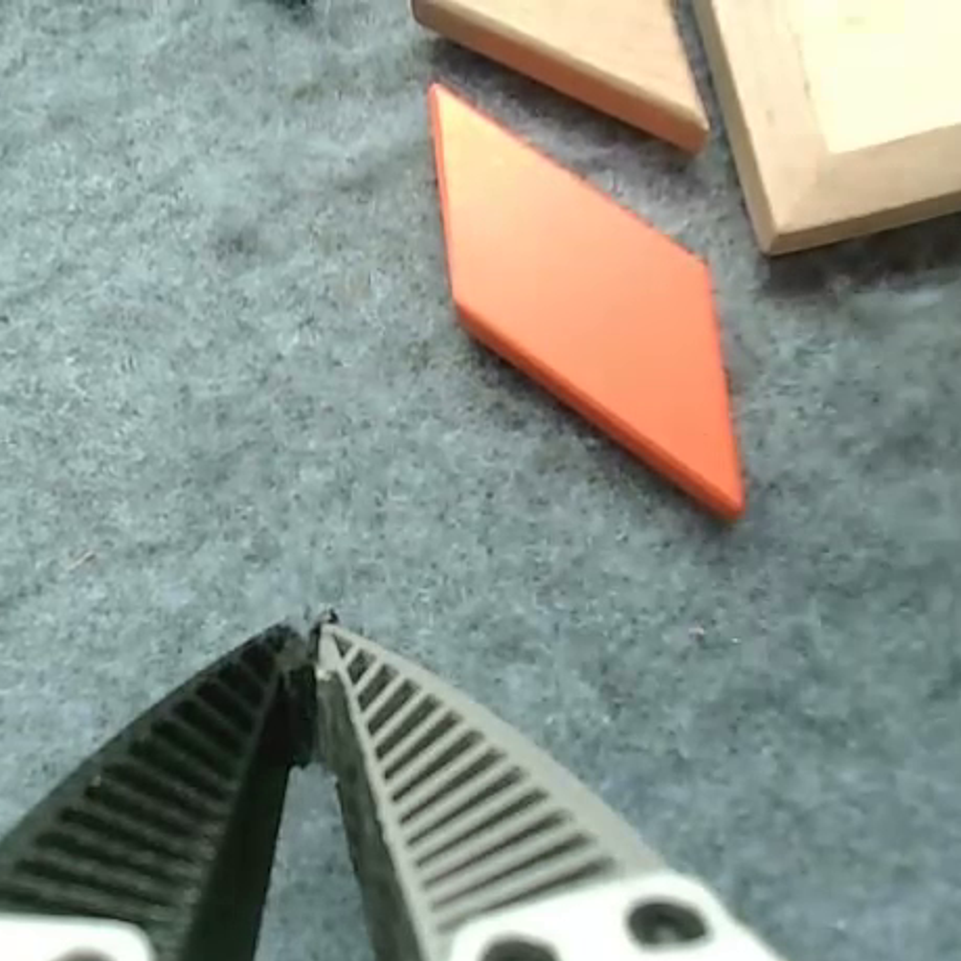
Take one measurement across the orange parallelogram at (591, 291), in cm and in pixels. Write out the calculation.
Actual span ≈ 2.7 cm
Edges: (527, 378), (644, 220)
Apparent span = √((644 − 527)² + (378 − 220)²) = 197 px
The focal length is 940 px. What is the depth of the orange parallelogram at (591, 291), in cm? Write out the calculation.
Depth = focal length × actual span / apparent span = 940 × 2.7 / 197 = 12.9 cm
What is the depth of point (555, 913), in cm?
7.5
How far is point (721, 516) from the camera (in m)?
0.132
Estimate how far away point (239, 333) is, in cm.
14.8
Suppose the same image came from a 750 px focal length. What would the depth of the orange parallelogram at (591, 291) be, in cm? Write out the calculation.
Depth = focal length × actual span / apparent span = 750 × 2.7 / 197 = 10.3 cm
